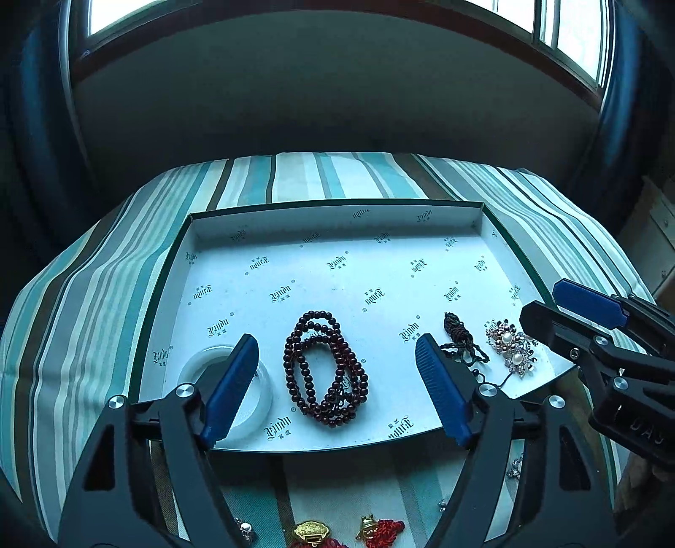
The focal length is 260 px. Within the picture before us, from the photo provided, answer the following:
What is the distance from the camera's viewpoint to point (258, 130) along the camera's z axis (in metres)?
0.585

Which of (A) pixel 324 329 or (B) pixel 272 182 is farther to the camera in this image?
(B) pixel 272 182

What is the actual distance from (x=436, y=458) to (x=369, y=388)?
69 mm

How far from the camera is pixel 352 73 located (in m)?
0.509

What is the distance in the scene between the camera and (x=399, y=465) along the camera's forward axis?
0.414 feet

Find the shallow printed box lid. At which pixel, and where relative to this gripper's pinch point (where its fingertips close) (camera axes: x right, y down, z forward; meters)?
(337, 218), offset (0.001, -0.089, 0.127)

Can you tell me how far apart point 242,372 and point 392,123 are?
72.7 centimetres

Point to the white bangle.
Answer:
(265,403)

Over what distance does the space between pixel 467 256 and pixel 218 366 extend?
25.0 centimetres

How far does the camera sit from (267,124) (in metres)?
0.579

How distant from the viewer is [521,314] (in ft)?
0.349

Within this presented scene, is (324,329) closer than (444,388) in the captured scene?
No

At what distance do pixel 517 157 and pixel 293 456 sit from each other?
107.6 centimetres

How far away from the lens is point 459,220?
27.3 cm

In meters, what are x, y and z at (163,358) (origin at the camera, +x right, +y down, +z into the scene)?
(-0.132, 0.065, 0.157)

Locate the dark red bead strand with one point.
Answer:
[324,371]

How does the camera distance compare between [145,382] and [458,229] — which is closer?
[145,382]

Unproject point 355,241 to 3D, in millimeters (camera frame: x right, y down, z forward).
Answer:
(18, -31, 257)

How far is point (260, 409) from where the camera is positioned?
0.461 ft

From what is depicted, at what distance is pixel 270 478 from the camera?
0.118 metres
